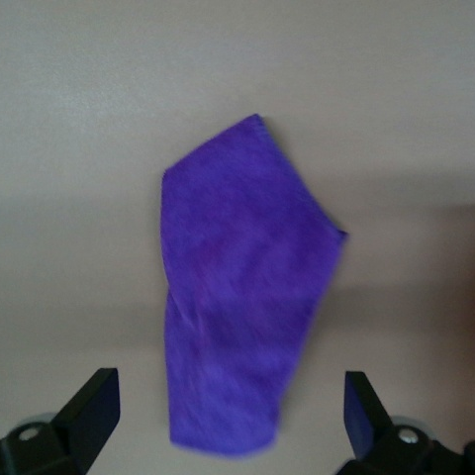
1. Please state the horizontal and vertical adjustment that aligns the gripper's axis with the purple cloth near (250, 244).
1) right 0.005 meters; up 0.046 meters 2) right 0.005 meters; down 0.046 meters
1) right 0.005 meters; up 0.046 meters
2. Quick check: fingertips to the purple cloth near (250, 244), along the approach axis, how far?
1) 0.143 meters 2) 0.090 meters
2) 0.090 meters
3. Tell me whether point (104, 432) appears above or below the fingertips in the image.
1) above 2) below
2) below
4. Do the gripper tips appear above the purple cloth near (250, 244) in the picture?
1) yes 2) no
2) no
